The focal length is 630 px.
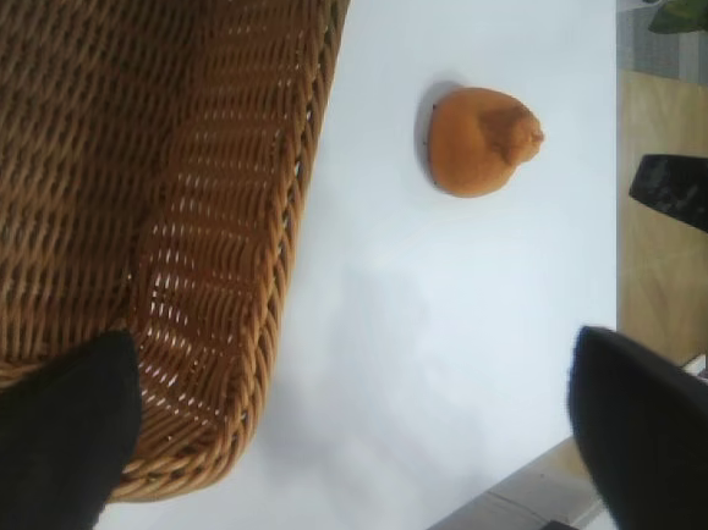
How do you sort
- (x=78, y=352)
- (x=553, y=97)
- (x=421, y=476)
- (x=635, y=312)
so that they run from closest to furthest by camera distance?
(x=78, y=352)
(x=421, y=476)
(x=553, y=97)
(x=635, y=312)

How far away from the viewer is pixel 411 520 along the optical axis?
0.471 metres

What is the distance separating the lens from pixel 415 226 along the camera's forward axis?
0.450m

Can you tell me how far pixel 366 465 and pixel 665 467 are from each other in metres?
0.360

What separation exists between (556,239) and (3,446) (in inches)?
22.04

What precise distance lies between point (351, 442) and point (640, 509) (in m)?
0.335

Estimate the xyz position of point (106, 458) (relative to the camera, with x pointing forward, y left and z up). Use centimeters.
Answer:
(11.1, 4.3, -3.3)

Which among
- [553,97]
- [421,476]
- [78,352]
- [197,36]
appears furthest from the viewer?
[553,97]

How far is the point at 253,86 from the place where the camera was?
279mm

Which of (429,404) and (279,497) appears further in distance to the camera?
(429,404)

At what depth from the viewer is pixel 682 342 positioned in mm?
2583

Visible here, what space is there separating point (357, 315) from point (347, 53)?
0.555 ft

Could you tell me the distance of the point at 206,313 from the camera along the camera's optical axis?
0.889 ft

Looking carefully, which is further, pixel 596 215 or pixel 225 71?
pixel 596 215

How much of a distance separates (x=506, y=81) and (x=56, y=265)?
382 millimetres

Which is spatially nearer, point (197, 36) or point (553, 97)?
point (197, 36)

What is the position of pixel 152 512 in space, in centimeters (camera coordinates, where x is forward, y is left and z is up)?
(33.0, 10.3, -12.6)

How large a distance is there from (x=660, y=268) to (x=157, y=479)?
2.490 metres

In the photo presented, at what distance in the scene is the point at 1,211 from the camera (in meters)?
0.252

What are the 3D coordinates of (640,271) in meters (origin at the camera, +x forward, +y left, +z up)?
(2.275, -1.031, -0.024)

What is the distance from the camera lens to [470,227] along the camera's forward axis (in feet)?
1.623

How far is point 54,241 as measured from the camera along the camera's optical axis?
10.54 inches

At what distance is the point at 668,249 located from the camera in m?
2.430
